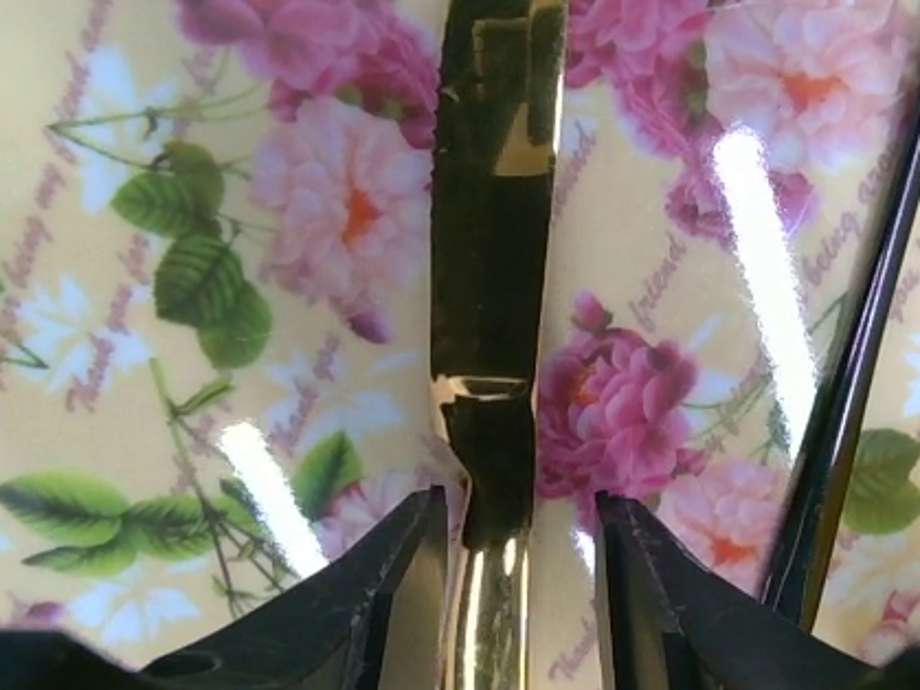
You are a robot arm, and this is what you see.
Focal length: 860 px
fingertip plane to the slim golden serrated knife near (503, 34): 4 cm.
